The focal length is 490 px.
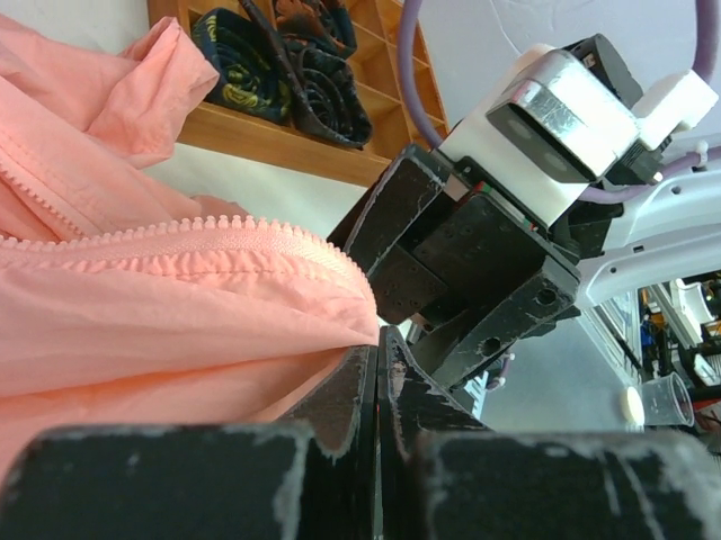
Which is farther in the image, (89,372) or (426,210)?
(426,210)

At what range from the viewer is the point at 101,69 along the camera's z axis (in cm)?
29.4

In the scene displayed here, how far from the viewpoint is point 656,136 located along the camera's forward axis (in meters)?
0.153

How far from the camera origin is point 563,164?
0.168m

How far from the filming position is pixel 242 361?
14.6cm

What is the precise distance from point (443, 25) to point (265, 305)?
2.064 ft

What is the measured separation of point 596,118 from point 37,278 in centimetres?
17.2

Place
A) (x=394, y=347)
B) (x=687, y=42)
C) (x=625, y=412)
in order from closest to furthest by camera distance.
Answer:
(x=394, y=347) < (x=687, y=42) < (x=625, y=412)

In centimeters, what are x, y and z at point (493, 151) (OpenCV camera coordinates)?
(5.4, -4.8, 19.4)

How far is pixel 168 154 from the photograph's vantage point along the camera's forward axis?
11.65 inches

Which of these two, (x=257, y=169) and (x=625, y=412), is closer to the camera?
(x=257, y=169)

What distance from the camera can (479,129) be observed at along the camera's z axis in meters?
0.193

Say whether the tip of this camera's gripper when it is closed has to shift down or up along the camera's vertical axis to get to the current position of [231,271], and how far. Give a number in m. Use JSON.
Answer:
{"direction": "up", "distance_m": 0.019}

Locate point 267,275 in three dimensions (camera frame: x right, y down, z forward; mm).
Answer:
(-25, 1, 135)

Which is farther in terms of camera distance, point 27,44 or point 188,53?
point 188,53

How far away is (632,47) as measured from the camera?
584mm

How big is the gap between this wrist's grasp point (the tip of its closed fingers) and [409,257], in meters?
0.071

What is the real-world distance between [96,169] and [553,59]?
206mm

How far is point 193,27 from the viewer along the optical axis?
36.2cm

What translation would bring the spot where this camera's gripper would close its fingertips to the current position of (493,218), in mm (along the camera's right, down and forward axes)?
(48, -40, 45)

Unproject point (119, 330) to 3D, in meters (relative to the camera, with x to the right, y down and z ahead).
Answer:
(-0.067, 0.017, 0.138)

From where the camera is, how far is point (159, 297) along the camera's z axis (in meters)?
0.135

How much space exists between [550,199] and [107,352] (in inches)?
6.60

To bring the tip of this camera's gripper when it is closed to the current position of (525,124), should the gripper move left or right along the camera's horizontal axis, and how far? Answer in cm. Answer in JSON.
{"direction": "right", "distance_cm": 5.0}

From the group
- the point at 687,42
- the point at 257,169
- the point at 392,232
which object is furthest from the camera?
the point at 687,42

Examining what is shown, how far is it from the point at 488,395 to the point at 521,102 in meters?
0.466

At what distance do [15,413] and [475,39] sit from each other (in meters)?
0.656
